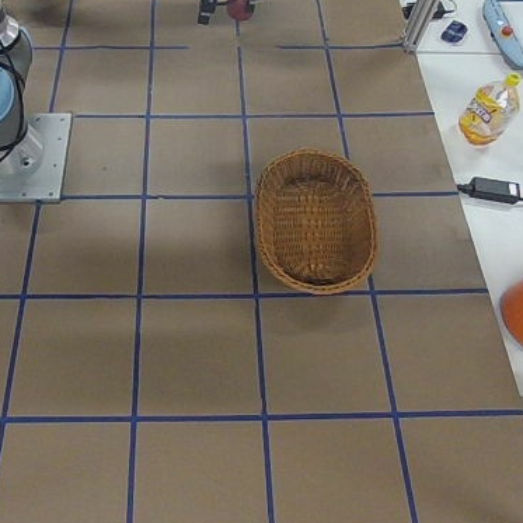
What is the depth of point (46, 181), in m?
1.186
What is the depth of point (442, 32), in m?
1.543
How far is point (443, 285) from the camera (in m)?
1.066
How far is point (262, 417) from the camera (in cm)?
94.5
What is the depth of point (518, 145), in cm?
134.5
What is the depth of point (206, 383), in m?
0.975
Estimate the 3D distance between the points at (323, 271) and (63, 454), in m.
0.606
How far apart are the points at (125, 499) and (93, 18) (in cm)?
122.4
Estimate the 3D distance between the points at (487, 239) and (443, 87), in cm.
47.6
